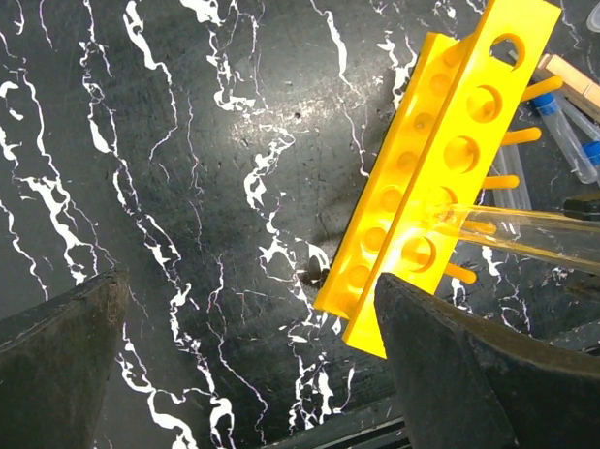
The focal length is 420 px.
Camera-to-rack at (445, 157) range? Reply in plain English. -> In camera coordinates, the rack at (445, 157) has a depth of 25.8cm.
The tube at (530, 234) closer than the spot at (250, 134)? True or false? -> true
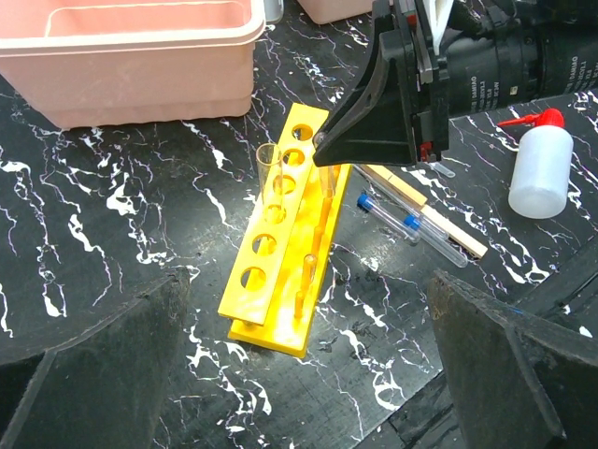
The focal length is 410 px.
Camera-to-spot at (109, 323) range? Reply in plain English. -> In camera coordinates, the spot at (109, 323) has a depth of 9.4cm.
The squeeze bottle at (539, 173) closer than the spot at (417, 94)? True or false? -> false
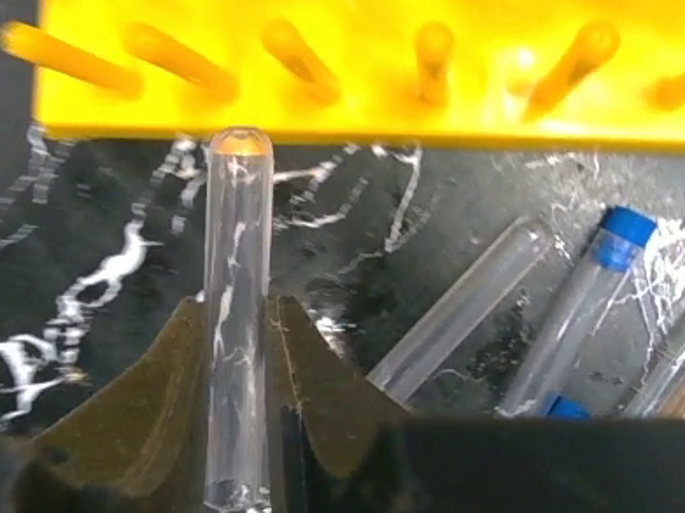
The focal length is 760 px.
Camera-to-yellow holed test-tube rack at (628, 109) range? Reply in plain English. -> In camera coordinates, the yellow holed test-tube rack at (628, 109) has a depth of 22.0cm.
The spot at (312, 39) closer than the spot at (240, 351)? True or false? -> false
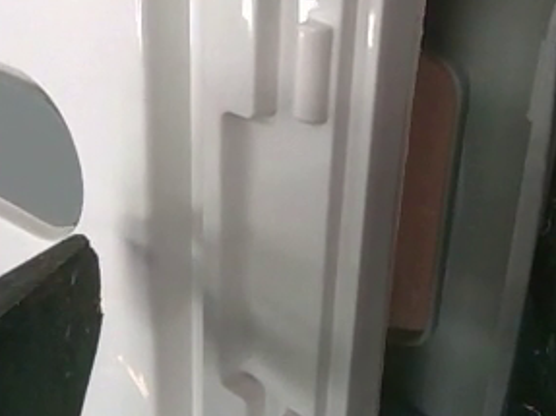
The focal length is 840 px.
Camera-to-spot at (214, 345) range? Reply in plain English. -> In camera coordinates, the spot at (214, 345) has a depth of 15.1cm.
